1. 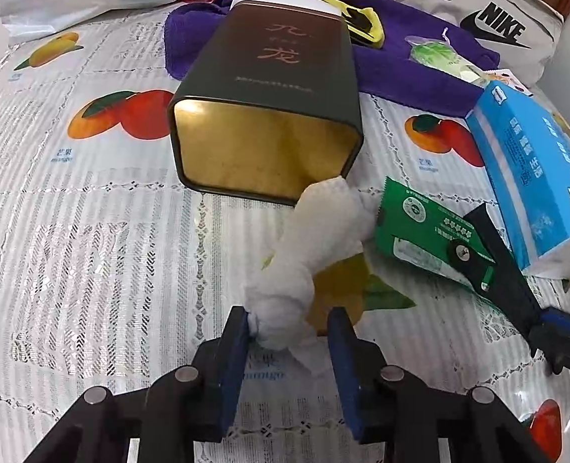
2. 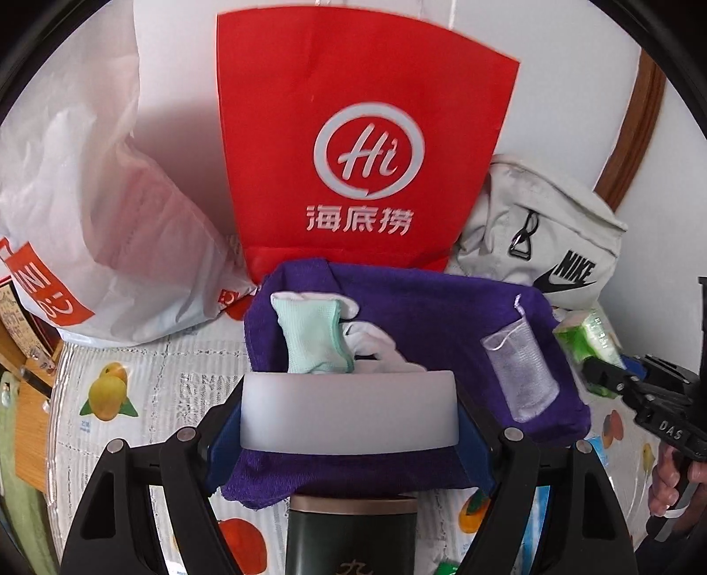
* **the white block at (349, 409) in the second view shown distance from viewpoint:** 3.7in
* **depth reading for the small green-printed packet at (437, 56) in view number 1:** 9.3in
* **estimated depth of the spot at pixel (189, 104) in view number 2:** 7.6in
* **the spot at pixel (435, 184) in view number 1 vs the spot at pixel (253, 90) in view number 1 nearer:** The spot at pixel (253, 90) in view number 1
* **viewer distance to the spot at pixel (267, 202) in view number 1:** 6.4in
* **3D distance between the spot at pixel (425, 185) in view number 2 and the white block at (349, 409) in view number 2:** 7.6in
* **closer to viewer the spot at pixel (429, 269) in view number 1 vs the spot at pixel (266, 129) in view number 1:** The spot at pixel (266, 129) in view number 1
